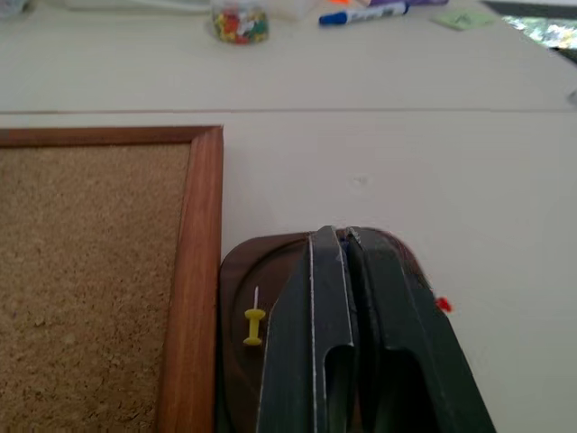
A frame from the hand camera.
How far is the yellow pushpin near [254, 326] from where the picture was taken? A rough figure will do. 14 cm
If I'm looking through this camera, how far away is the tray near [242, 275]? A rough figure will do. 15 cm
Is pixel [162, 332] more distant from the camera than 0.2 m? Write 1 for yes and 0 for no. 0
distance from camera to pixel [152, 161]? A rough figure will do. 21 cm
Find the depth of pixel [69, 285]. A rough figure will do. 15 cm
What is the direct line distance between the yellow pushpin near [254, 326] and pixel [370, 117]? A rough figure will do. 20 cm
